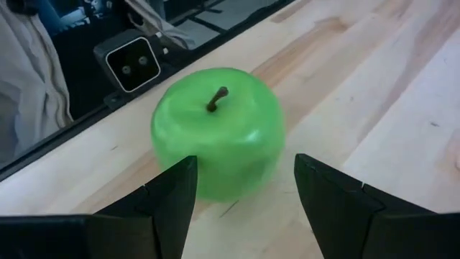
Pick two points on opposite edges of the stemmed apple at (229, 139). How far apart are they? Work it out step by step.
Real span ≈ 7.7 cm
Edge pixels: (168, 88), (271, 174)
Span in pixels = sqrt((271 - 168)^2 + (174 - 88)^2) = 134 px
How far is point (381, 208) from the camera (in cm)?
6.0
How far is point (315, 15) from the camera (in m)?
0.306
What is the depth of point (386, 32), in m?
0.266
